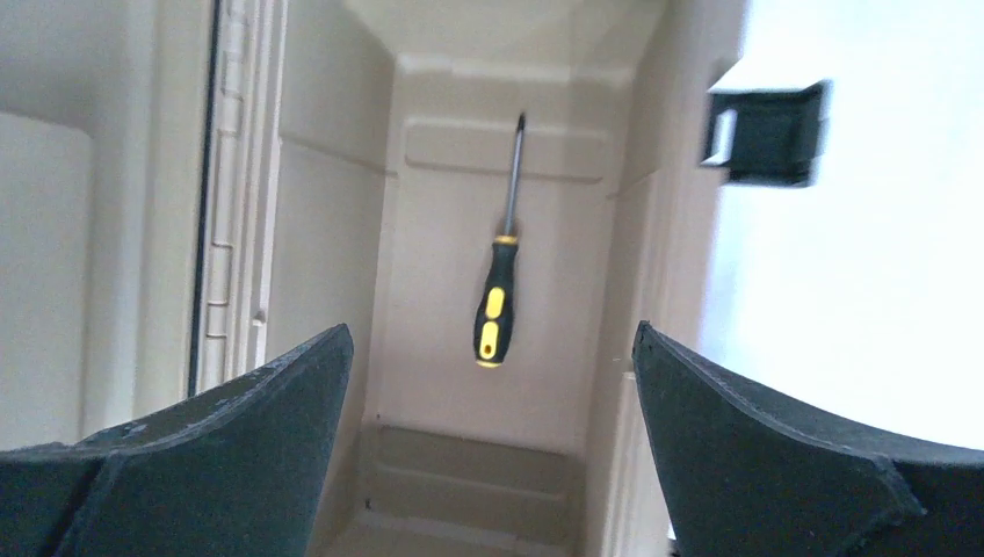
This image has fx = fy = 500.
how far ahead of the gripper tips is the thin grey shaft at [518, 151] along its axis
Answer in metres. About 0.259 metres.
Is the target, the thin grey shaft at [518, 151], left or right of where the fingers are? Right.
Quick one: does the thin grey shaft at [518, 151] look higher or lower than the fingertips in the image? Higher.
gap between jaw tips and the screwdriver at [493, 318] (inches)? About 9.7 inches.
